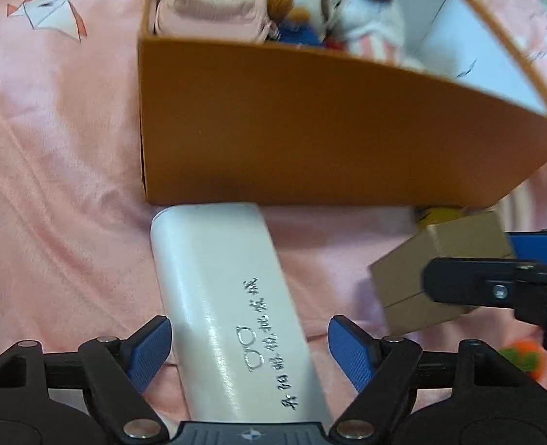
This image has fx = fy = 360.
What is the depth value of the point at <116, 149>? -> about 20.8 centimeters
How far off is the point at <381, 213> from the point at <112, 240>? -> about 17.9 centimeters
Where along the depth axis is the point at <112, 240>, counting from the camera? -> about 18.3 centimeters
